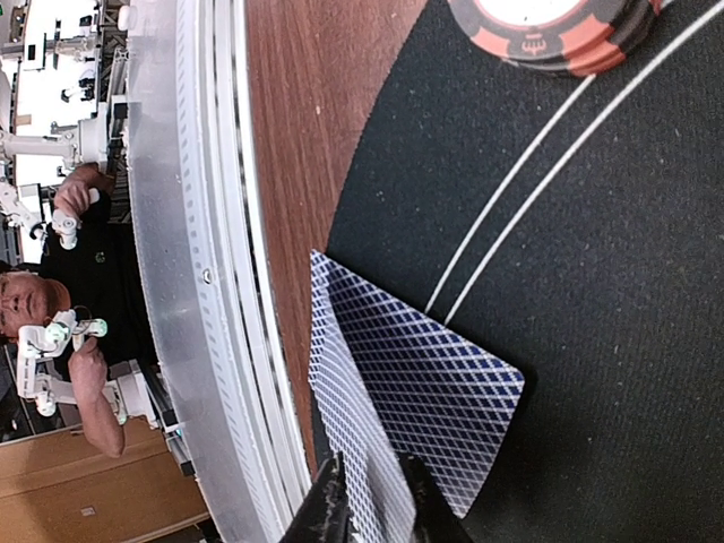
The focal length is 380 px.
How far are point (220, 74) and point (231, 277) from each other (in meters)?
0.118

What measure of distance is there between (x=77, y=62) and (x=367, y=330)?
11.651 feet

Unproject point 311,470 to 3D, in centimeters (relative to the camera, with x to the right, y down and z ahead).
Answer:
(-3.0, 10.9, 18.7)

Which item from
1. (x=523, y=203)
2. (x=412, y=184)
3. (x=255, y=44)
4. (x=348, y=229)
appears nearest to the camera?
(x=523, y=203)

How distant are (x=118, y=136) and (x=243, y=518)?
666mm

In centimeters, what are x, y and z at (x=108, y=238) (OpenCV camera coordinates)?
(-67.6, -7.9, 84.2)

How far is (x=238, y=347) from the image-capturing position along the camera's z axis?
225mm

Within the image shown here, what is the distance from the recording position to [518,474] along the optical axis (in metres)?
0.083

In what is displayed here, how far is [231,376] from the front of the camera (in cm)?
24.0

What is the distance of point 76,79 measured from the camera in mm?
2245

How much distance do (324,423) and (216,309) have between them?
0.121 m

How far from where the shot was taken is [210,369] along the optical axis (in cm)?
28.6

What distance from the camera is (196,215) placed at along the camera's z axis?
9.53 inches

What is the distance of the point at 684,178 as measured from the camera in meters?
0.047

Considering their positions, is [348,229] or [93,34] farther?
[93,34]

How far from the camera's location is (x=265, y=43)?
0.474 feet

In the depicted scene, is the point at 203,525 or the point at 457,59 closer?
the point at 457,59

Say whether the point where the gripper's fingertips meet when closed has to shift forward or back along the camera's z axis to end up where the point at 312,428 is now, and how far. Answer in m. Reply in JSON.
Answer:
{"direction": "forward", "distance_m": 0.072}

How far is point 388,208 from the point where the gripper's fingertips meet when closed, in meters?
0.072

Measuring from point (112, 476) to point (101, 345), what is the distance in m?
1.612

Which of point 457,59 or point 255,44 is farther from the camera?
point 255,44

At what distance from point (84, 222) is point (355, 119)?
3.301 feet

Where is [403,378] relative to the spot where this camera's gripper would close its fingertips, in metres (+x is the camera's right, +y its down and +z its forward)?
(0.009, -0.023, 0.016)

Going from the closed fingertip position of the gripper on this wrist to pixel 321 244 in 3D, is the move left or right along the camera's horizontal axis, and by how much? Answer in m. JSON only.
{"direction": "left", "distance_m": 0.018}

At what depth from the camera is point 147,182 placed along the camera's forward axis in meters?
0.395

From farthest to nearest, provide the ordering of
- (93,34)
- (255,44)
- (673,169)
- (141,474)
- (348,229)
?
(93,34), (141,474), (255,44), (348,229), (673,169)

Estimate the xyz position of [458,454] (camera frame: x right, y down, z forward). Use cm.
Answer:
(2.5, 5.2, 9.6)
